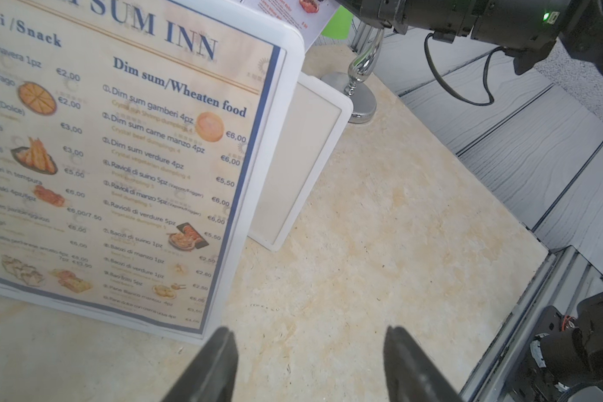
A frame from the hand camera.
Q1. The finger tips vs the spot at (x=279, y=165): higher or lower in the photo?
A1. lower

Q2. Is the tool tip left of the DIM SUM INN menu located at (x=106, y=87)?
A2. no

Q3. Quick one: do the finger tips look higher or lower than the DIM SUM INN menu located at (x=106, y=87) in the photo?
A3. lower

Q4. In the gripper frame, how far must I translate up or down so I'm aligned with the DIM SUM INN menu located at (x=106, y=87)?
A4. 5.1 cm up

